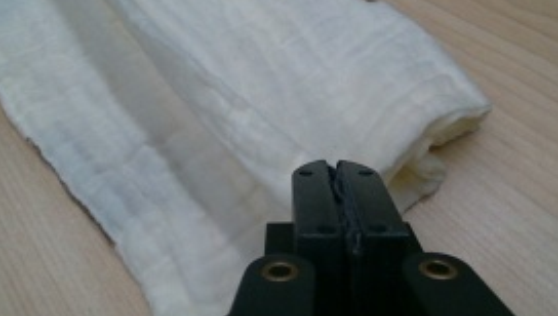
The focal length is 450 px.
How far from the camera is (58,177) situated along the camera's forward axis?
0.164m

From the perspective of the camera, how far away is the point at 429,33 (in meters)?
0.178

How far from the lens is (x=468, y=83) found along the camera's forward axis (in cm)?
14.8

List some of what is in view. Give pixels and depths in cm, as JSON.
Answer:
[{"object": "cloth", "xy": [200, 54], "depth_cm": 17.8}]

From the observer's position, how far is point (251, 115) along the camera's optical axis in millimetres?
157

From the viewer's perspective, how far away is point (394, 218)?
7.7cm

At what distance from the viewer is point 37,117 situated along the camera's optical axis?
0.179 meters

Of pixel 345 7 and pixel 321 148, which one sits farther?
pixel 345 7

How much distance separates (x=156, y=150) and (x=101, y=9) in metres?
0.086

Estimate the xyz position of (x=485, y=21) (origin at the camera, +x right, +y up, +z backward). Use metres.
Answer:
(0.083, 0.055, -0.178)

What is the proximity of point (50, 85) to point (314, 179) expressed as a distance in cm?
14.2

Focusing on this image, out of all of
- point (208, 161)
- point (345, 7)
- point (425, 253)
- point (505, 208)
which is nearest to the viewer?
point (425, 253)

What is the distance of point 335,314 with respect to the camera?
0.076 meters

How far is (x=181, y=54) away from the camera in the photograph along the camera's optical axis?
178 millimetres

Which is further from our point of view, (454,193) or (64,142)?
(64,142)

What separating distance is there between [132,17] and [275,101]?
79mm

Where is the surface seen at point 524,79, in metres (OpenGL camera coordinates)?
(0.091, 0.029, -0.162)

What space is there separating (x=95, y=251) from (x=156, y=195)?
26 mm
